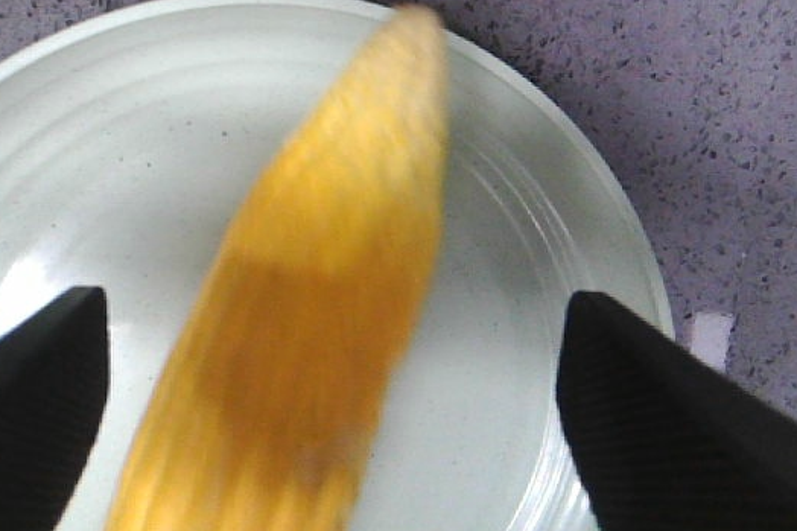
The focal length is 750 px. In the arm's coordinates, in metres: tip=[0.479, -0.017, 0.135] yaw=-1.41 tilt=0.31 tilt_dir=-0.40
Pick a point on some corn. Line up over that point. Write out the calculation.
Corn: pixel (253, 441)
Spot straight below the gripper: (325, 300)
Offset right in the picture ≈ -0.013 m
Offset up in the picture ≈ -0.025 m
Picture right, in the arm's axes = (cos(yaw), sin(yaw)) = (cos(-1.41), sin(-1.41)) = (0.160, -0.987)
Picture up, in the arm's axes = (-sin(yaw), cos(yaw)) = (0.987, 0.160)
Move = offset right * picture right + offset up * picture up = -0.013 * (0.160, -0.987) + (-0.025) * (0.987, 0.160) = (-0.027, 0.009) m
Goal = tip + move = (0.479, -0.017) + (-0.027, 0.009) = (0.452, -0.008) m
Length of the move = sqrt((-0.027)^2 + 0.009^2) = 0.028 m
Lined up before moving (within 0.02 m)? 0.028 >= 0.02, so no
